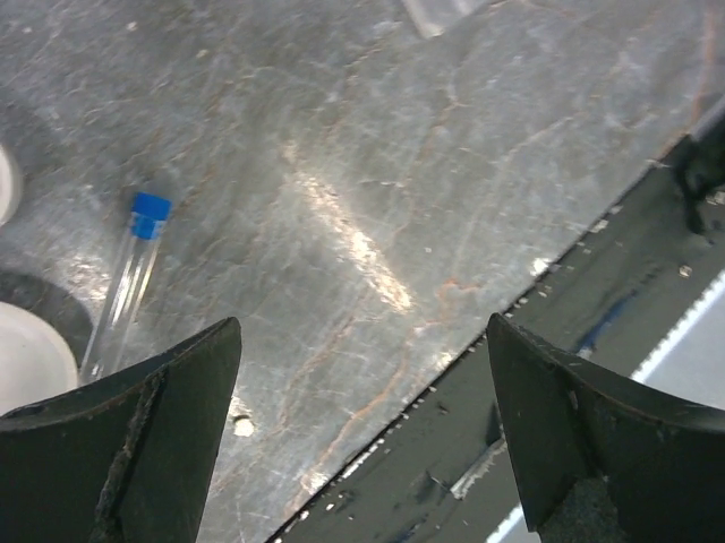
- Discarding the one that sits higher in the picture, which of the blue-capped tube or the blue cap near (150, 209) is kept?
- The blue-capped tube.
- If fog creeps into the image from the bottom edge, which of the blue cap near (150, 209) or the blue-capped tube is swallowed first?
- The blue-capped tube.
